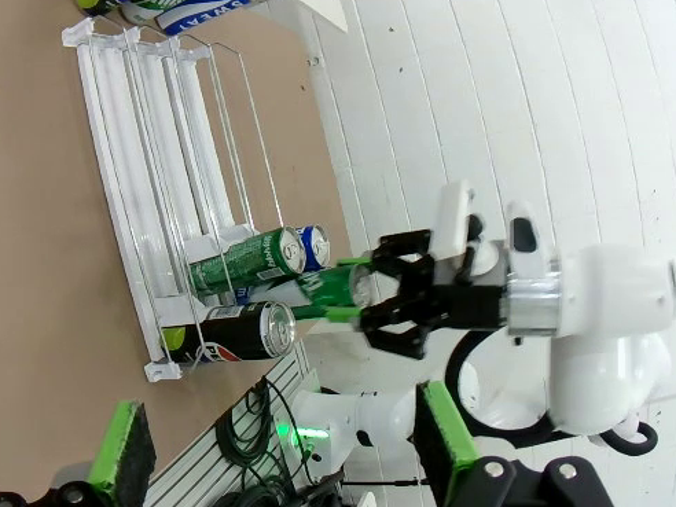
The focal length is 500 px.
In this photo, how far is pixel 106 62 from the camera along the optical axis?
0.472m

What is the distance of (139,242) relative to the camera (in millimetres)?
491

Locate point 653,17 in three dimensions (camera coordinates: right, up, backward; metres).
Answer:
(1.326, 0.959, -1.606)

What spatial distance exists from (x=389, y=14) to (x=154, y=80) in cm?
162.4

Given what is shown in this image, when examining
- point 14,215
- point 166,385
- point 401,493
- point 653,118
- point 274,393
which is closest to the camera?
point 14,215

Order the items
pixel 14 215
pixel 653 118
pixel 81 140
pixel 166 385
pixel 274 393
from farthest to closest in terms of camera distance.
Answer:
pixel 653 118, pixel 274 393, pixel 166 385, pixel 81 140, pixel 14 215

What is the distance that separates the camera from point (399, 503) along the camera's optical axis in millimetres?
2322

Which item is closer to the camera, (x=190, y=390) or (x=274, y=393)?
(x=190, y=390)

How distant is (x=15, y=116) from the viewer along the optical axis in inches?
14.27

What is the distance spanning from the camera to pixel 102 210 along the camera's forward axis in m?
0.455

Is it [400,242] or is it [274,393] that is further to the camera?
[274,393]

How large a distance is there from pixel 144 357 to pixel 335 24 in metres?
1.272

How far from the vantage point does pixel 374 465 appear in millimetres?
2301

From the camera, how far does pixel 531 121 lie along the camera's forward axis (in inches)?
72.68

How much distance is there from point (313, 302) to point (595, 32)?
1861 millimetres

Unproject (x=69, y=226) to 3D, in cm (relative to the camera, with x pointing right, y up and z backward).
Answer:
(-24.7, 2.5, -41.4)

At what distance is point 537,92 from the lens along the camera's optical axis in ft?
5.954

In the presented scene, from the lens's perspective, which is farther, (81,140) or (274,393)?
(274,393)

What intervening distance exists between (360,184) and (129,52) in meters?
1.641

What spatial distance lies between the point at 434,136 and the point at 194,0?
1538 mm

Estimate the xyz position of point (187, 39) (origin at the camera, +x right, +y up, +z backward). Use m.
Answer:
(-0.207, 0.302, -0.634)

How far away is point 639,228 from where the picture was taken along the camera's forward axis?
179.8 cm

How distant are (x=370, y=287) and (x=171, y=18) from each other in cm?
42.0
